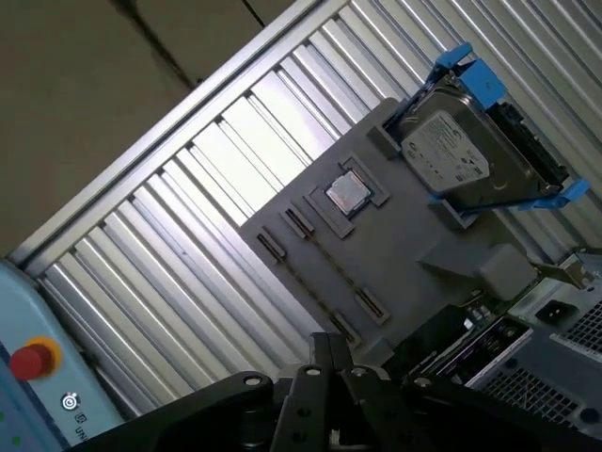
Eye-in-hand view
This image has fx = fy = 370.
The actual distance between the holder at (395, 255) and the red button at (33, 360) is close to 341 millimeters.
The actual distance between the small square processor chip at (346, 192) and point (39, 45) is close to 1178 millimeters.
The actual distance between point (130, 219) and point (98, 40) is close to 969 millimeters.
The actual distance between point (545, 363) and point (434, 104) is close to 215 millimeters.
The actual distance between point (330, 13) and point (403, 360) is close to 342 millimeters.
Judging by eye, the small square processor chip at (346, 192) is 359 millimeters from the camera.
Measured from the camera, the red button at (33, 360) is 317 millimeters away.
Out of point (403, 360) and the holder at (395, 255), closest to the camera is point (403, 360).
